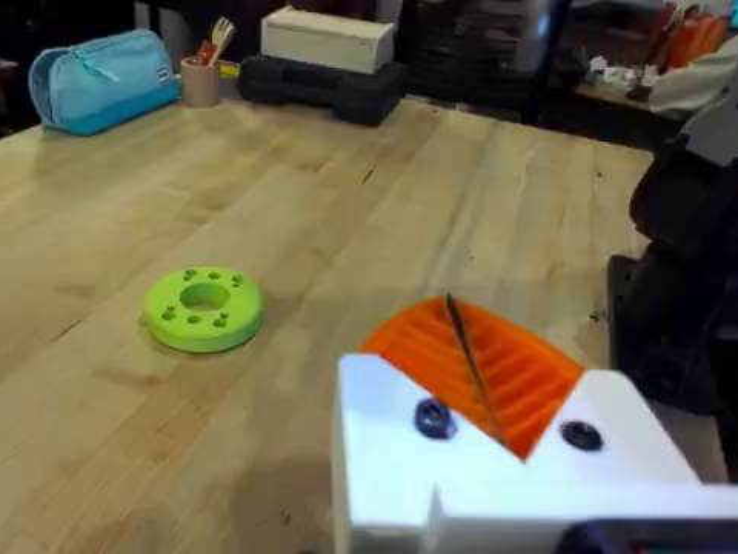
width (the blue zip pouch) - 11 cm
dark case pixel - (363, 96)
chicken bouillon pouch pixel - Not in frame
